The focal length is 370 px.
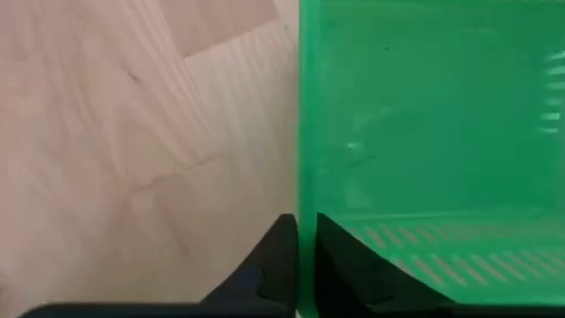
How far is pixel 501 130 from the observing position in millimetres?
166

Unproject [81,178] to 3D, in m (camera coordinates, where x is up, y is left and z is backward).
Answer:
(-0.008, 0.085, -0.150)

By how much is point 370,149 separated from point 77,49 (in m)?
0.134

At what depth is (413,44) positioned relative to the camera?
16.2cm

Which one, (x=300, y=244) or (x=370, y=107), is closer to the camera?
(x=300, y=244)

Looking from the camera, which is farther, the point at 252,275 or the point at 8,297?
the point at 8,297

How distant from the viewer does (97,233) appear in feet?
0.490

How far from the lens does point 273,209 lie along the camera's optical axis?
0.156m

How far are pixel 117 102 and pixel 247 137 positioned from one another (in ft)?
0.189

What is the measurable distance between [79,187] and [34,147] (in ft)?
0.086

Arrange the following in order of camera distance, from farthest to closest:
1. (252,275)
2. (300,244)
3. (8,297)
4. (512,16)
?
(512,16) → (8,297) → (300,244) → (252,275)

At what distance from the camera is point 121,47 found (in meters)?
0.155

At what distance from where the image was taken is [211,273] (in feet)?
0.498

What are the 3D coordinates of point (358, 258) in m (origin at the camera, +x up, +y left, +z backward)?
(-0.020, -0.015, -0.075)

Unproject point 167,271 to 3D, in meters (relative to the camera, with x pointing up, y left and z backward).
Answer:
(-0.047, 0.049, -0.151)

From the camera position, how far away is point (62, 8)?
0.506 ft

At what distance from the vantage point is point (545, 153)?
0.169m

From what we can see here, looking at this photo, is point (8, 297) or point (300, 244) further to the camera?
point (8, 297)

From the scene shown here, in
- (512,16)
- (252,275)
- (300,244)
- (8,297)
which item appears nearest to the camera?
(252,275)

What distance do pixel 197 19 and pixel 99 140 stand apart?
2.65 inches

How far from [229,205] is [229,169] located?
0.050 feet

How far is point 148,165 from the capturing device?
15.3 centimetres
